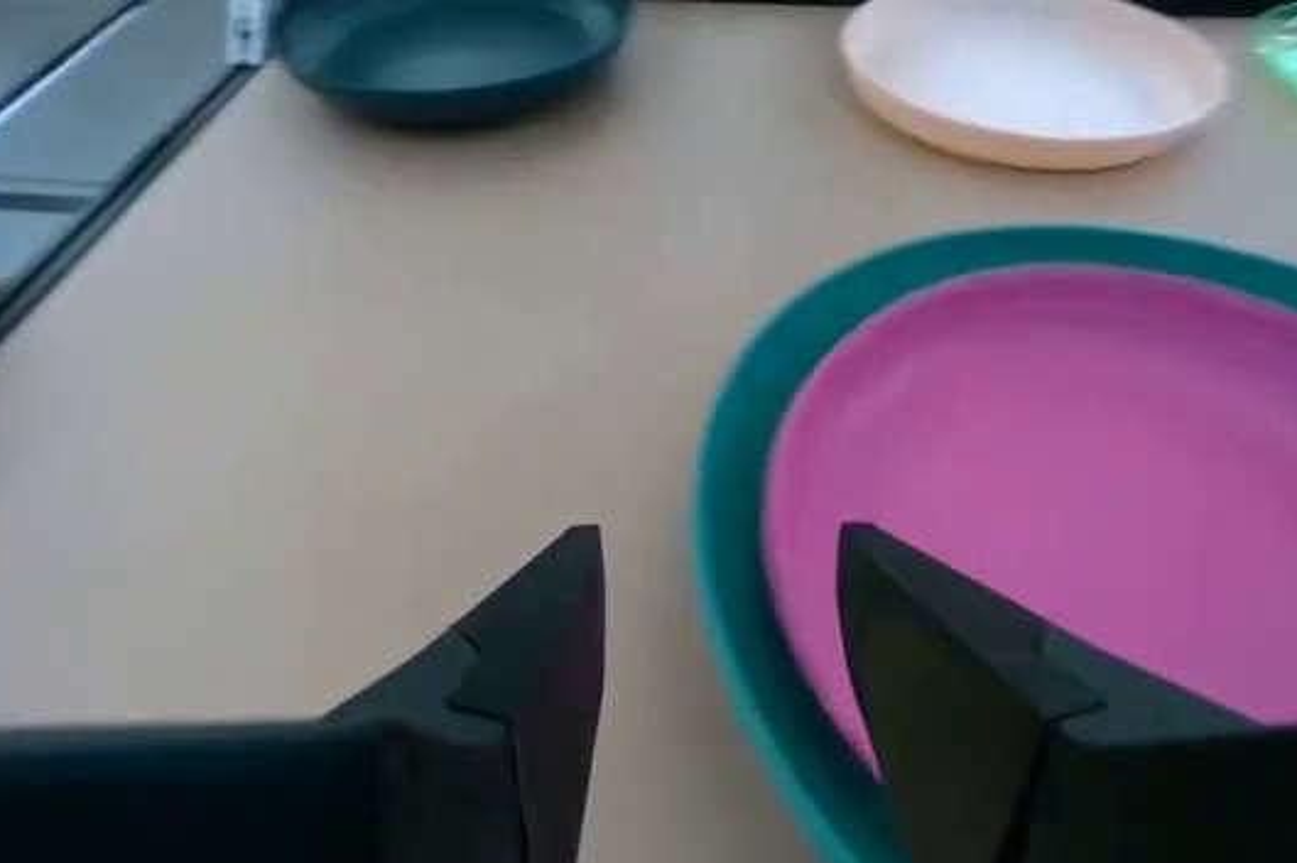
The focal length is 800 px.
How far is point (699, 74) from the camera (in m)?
0.446
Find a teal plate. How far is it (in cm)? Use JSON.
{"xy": [825, 783], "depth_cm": 15.9}
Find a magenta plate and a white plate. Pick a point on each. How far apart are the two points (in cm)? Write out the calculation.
Magenta plate: pixel (1124, 437), depth ~ 24.4 cm
White plate: pixel (1033, 84), depth ~ 42.6 cm
Gap across the image ~ 20.2 cm
Depth gap = 42.6 - 24.4 = 18.2 cm
Straight-line distance = sqrt(gap across the image**2 + depth gap**2) = sqrt(20.2**2 + 18.2**2) = 27.2 cm
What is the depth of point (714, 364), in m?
0.289
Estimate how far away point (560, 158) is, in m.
0.389
